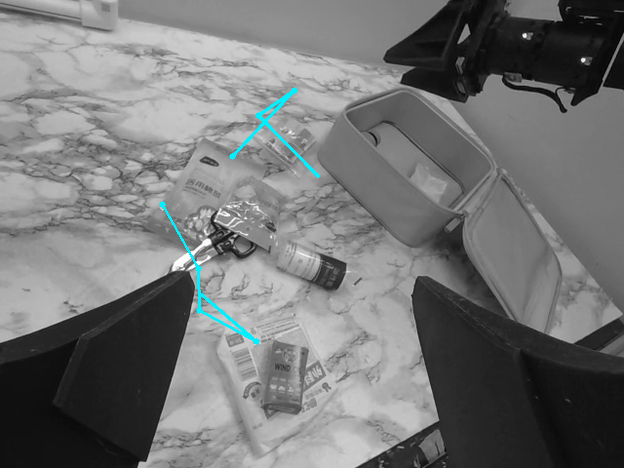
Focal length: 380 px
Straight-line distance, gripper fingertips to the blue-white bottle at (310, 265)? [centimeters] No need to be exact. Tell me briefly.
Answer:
Measured at the fingertips, my distance to the blue-white bottle at (310, 265) is 29cm.
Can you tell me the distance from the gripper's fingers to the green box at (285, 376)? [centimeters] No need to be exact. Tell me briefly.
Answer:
The separation between the fingertips and the green box at (285, 376) measures 22cm.
